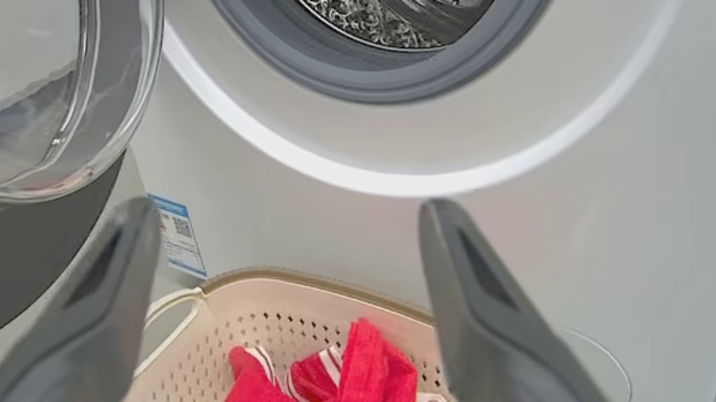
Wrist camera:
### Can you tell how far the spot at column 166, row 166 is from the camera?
About 702 millimeters from the camera.

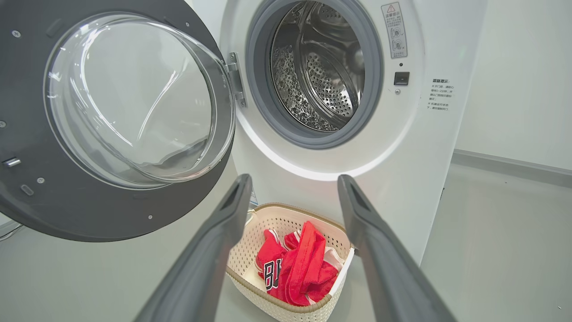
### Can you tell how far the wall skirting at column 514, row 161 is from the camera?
About 789 millimeters from the camera.

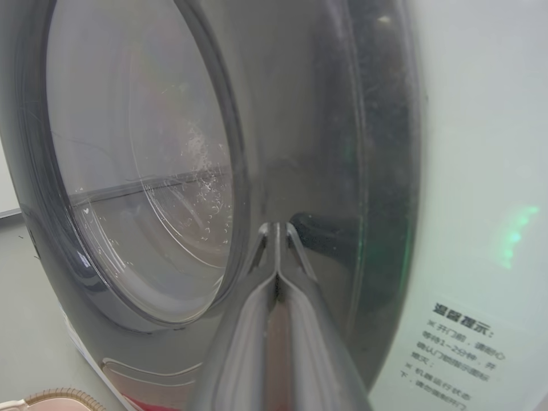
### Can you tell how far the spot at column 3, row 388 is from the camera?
About 423 millimeters from the camera.

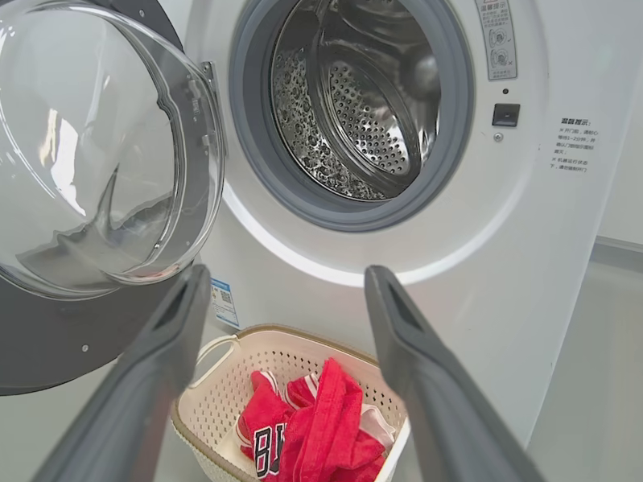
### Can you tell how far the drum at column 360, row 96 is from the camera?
About 883 millimeters from the camera.

